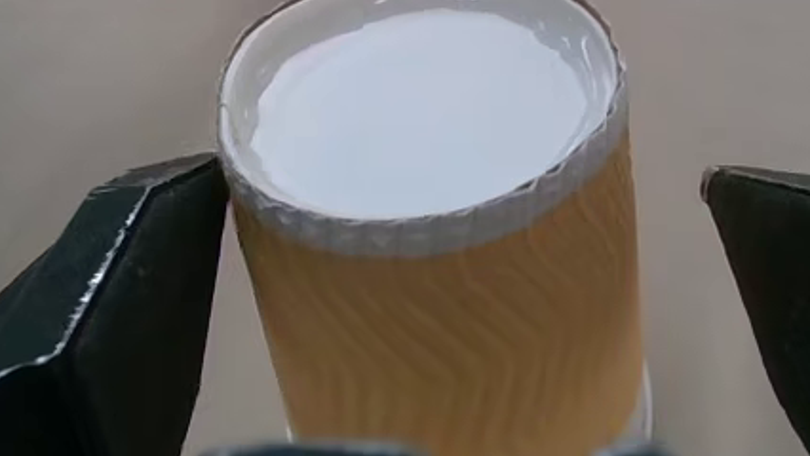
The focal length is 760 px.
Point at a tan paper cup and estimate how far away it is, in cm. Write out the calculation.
Position in the image: (426, 145)
Edges: (243, 247), (633, 218)
Size in pixels = sqrt((633 - 243)^2 + (247 - 218)^2) = 391 px
Actual size: about 4.9 cm
Depth = focal length * actual size / size in pixels = 760 * 4.9 / 391 = 9.5 cm
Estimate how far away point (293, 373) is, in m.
0.095
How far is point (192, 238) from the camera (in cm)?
9.1
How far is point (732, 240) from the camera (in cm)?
9.9
